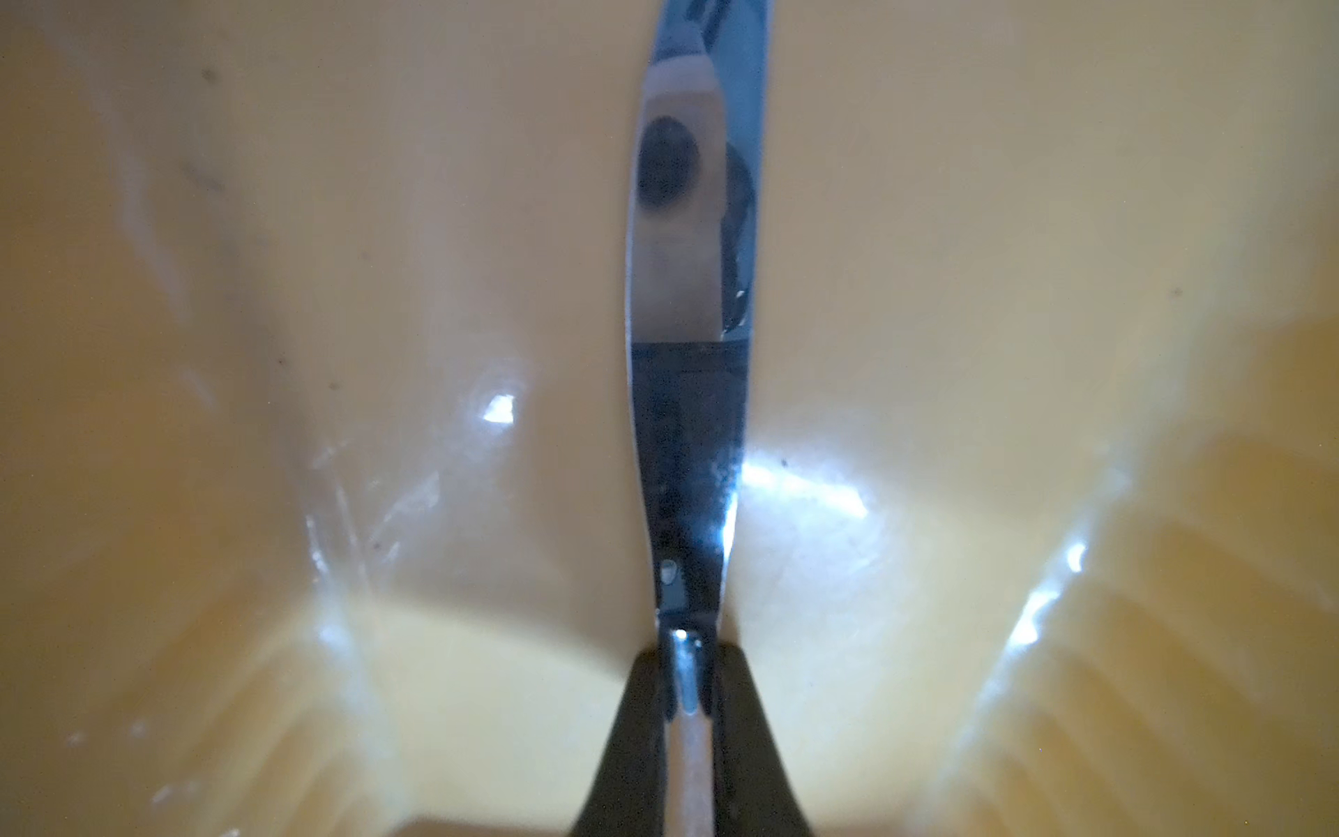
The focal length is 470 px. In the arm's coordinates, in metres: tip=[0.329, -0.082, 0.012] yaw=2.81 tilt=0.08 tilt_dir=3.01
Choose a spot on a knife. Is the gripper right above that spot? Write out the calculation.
Knife: at (690, 777)
Where the gripper would land: (674, 683)
Gap right in the picture ≈ 0.003 m
Gap up in the picture ≈ -0.027 m
Picture right, in the arm's axes = (cos(yaw), sin(yaw)) = (cos(2.81), sin(2.81)) = (-0.946, 0.326)
Picture up, in the arm's axes = (-sin(yaw), cos(yaw)) = (-0.326, -0.946)
Move = gap right · picture right + gap up · picture up = 0.003 · (-0.946, 0.326) + (-0.027) · (-0.326, -0.946) = (0.006, 0.027) m
New position = tip + move = (0.329, -0.082) + (0.006, 0.027) = (0.335, -0.055) m
Length of the move = √(0.006² + 0.027²) = 0.028 m
Lined up (within 0.02 m)? 0.028 ≥ 0.02, so no
